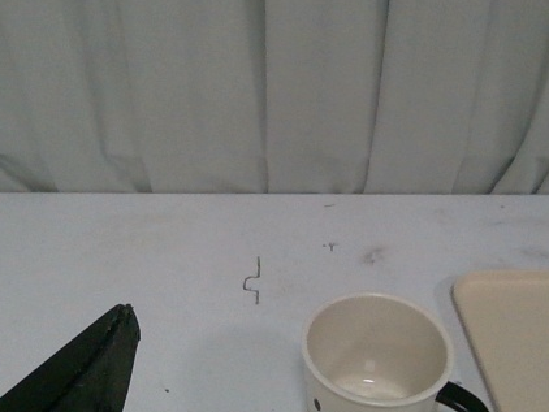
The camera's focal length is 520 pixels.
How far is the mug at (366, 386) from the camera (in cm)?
31.4
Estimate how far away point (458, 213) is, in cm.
61.4
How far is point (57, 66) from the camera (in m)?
0.525
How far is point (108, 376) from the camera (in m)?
0.086
